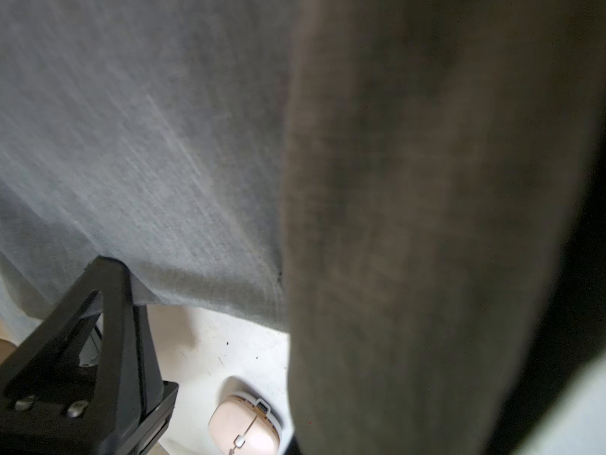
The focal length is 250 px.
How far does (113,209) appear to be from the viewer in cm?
11.2

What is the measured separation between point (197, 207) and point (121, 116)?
1.29 inches

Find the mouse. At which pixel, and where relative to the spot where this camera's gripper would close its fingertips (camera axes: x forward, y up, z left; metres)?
[244,430], offset (0.108, -0.096, 0.054)

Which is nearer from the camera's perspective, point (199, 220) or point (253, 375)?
point (199, 220)

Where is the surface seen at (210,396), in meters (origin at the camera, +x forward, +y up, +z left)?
(0.250, -0.148, 0.086)

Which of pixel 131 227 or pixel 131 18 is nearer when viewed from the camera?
pixel 131 18

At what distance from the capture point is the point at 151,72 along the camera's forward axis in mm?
72

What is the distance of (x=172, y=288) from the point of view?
0.13 m

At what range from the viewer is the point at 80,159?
3.88 inches

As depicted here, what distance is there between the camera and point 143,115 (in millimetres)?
79

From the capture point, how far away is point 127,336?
136 millimetres

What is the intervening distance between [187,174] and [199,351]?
0.18 meters

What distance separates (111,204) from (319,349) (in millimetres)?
99

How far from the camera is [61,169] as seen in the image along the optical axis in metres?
0.11

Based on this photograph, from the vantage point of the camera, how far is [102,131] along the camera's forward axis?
8.7 cm

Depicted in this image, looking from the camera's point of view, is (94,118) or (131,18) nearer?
(131,18)

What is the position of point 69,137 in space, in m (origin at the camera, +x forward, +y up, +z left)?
(0.095, 0.029, 0.079)

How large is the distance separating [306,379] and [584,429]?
0.10 meters
